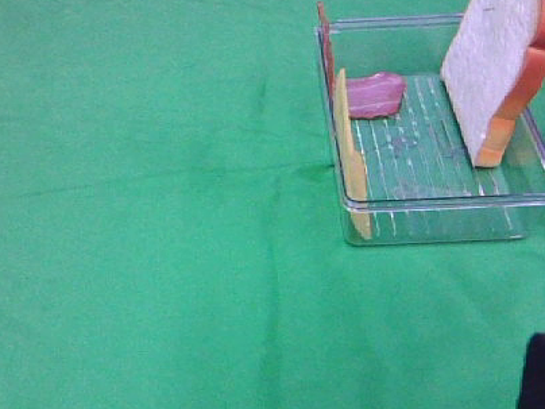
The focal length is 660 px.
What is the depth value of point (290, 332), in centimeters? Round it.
In camera coordinates, point (290, 332) has a depth of 40cm.

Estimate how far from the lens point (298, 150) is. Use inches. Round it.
From the viewpoint of this photo, point (298, 150) is 20in away.

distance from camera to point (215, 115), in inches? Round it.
Point (215, 115) appears at a camera distance of 21in.

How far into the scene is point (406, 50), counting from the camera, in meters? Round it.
From the viewpoint of this photo, point (406, 50) is 0.54m away.

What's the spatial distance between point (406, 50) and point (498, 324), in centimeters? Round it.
The estimated distance from point (498, 324) to point (406, 50) is 24cm.

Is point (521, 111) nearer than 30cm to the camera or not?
No.

